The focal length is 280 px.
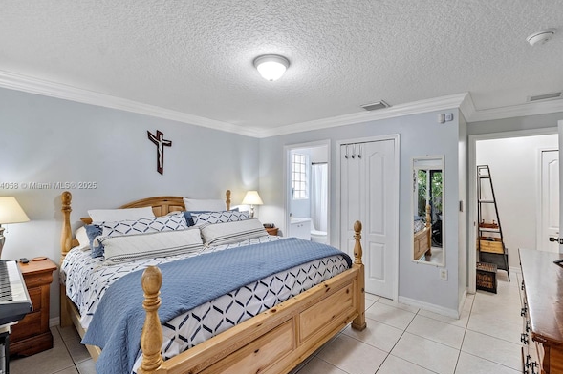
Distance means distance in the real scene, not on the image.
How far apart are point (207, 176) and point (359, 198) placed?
2.20 meters

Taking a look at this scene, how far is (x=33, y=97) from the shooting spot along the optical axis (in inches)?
103

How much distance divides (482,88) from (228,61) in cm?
244

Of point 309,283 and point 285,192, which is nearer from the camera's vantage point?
point 309,283

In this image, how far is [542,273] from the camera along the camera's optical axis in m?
1.72

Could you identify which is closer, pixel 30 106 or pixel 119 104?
pixel 30 106

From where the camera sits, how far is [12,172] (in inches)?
98.5

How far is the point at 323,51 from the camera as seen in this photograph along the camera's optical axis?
2053 millimetres

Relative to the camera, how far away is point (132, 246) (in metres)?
2.31

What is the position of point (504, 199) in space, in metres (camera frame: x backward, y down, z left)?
(-4.53, 0.21, -3.63)

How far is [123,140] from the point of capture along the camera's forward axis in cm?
322

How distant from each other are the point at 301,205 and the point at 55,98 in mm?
4318

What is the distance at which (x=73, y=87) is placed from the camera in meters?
2.77

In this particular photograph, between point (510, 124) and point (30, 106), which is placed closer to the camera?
point (30, 106)

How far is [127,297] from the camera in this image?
1.55 metres

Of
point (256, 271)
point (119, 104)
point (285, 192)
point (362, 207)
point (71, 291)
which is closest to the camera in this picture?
point (256, 271)

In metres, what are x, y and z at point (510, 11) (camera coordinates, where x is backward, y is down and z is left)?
(-1.56, -0.99, -1.29)

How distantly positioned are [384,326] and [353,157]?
2072 millimetres

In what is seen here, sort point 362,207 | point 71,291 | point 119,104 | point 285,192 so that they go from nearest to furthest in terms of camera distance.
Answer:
point 71,291 < point 119,104 < point 362,207 < point 285,192

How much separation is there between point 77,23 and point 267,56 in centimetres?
121

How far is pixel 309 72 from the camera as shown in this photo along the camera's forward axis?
2439mm

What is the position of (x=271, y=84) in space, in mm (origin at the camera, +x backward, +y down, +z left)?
(-2709, -1008, 95)

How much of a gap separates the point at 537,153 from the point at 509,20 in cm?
363
